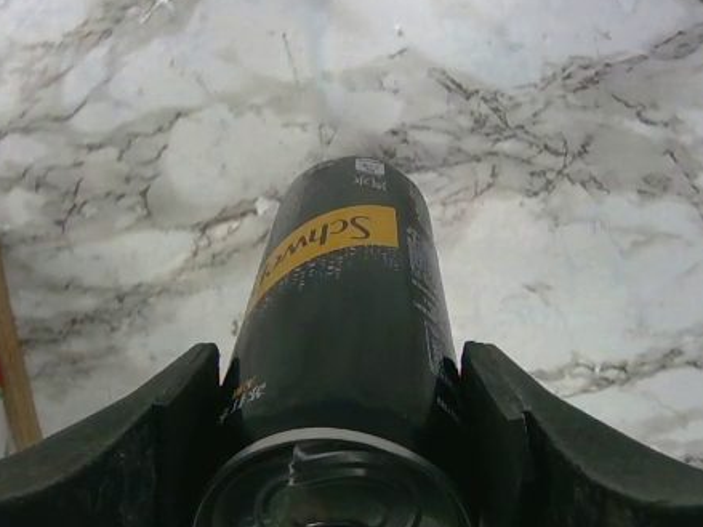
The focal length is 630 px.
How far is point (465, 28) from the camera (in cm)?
25.7
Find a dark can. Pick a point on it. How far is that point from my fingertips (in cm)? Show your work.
Where the fingertips would meet: pixel (342, 352), depth: about 14.9 cm
Dark can: pixel (333, 521), depth: about 11.3 cm
Ahead = object depth - fingertip depth = 11.3 - 14.9 = -3.6 cm
Right of the fingertips: about 0.0 cm
Down from the fingertips: about 2.6 cm
Total distance = sqrt(ahead^2 + right^2 + down^2) = sqrt((-3.6)^2 + 0.0^2 + 2.6^2) = 4.4 cm
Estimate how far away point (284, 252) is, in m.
0.167
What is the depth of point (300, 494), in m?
0.110
